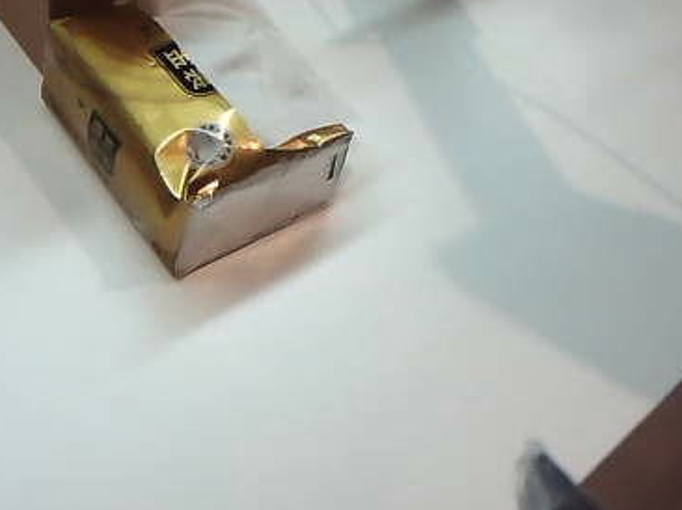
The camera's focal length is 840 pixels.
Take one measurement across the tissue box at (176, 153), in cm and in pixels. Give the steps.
True size ≈ 14.9 cm
Endpoints: (45, 78), (294, 220)
Size in pixels = sqrt((294 - 45)^2 + (220 - 78)^2) = 287 px
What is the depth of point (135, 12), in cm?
43.3
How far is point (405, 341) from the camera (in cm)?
40.0
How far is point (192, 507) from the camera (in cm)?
33.1
